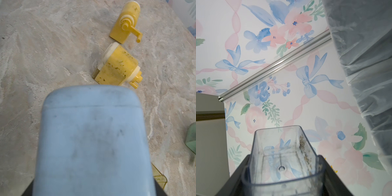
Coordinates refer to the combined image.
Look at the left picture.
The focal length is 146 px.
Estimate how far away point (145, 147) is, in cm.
6.9
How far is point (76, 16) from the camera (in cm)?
40.3
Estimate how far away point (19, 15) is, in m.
0.333
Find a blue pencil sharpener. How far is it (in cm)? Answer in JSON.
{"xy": [92, 147], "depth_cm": 6.5}
